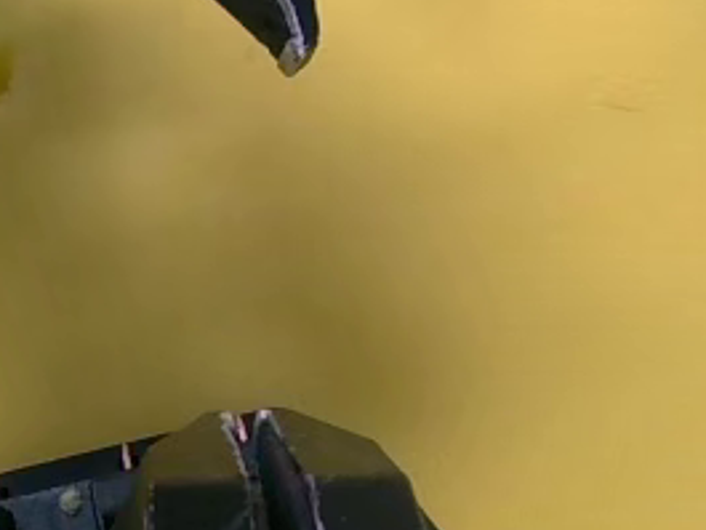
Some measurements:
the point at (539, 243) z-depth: 6.0 inches.
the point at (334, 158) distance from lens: 6.2 inches.
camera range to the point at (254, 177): 6.1 inches.
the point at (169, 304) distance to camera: 5.7 inches.
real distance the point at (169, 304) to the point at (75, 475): 1.2 inches.
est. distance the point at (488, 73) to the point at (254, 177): 1.5 inches.
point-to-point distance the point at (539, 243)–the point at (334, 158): 1.2 inches.
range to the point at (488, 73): 6.5 inches.
